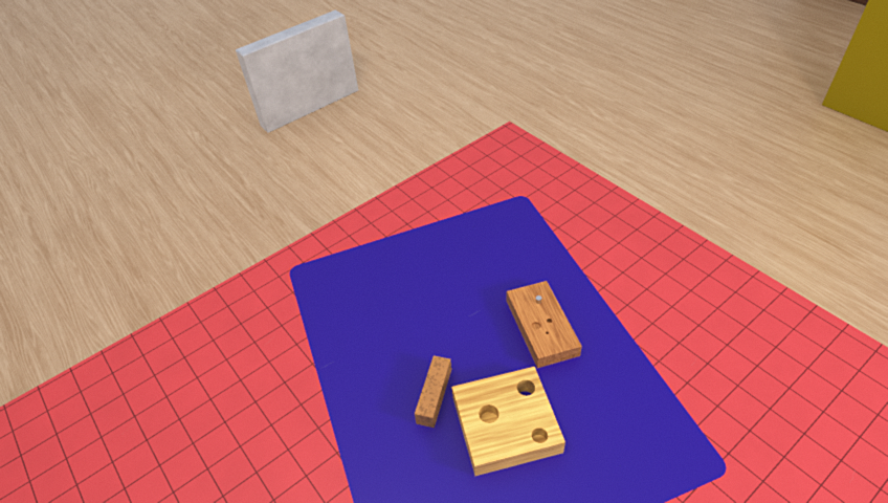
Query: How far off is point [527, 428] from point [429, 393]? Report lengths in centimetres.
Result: 12.4
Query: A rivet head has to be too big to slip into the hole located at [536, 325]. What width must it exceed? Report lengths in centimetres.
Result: 1.2
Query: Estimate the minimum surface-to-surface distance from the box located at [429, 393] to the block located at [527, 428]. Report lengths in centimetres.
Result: 1.2
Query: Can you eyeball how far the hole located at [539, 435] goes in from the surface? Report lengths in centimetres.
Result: 1.7
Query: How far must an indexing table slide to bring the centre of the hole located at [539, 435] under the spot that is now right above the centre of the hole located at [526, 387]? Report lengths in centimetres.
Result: 6.3
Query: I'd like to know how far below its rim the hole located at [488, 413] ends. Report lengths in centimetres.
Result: 1.8
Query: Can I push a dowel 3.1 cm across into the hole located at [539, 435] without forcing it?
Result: no
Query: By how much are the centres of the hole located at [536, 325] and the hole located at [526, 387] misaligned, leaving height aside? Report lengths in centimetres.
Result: 9.8
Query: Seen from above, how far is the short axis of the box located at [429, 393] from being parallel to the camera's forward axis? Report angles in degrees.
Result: 75
